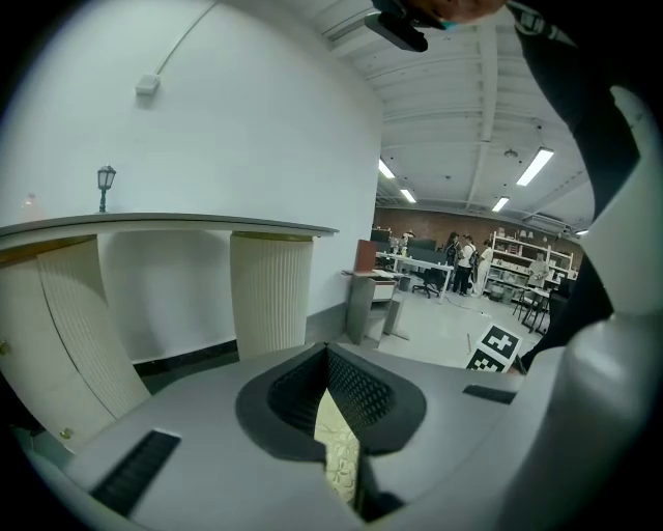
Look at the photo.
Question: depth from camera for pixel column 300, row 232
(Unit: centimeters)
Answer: 37.9 centimeters

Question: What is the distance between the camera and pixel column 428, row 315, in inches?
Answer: 84.8 inches

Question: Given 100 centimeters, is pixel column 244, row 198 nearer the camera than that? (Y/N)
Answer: Y

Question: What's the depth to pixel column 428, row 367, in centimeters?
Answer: 6.6 centimeters

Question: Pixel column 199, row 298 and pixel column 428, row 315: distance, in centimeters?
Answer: 277.5 centimeters

